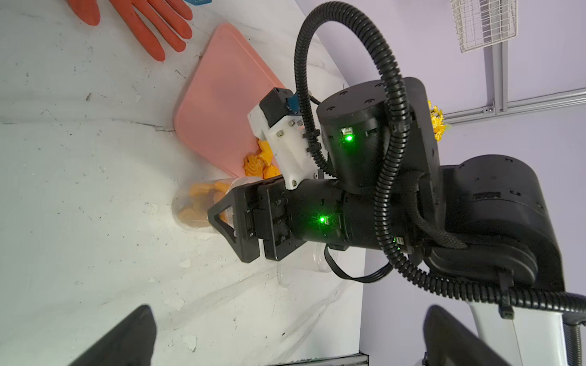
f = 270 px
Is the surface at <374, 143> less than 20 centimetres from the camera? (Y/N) Y
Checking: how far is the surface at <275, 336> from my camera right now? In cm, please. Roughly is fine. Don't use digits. fifty-one centimetres
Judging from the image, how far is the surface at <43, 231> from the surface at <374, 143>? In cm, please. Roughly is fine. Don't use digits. thirty centimetres
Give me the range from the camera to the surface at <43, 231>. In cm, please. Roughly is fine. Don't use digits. twenty-five centimetres
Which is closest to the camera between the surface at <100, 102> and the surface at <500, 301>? the surface at <500, 301>
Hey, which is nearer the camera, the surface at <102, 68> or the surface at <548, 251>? the surface at <548, 251>
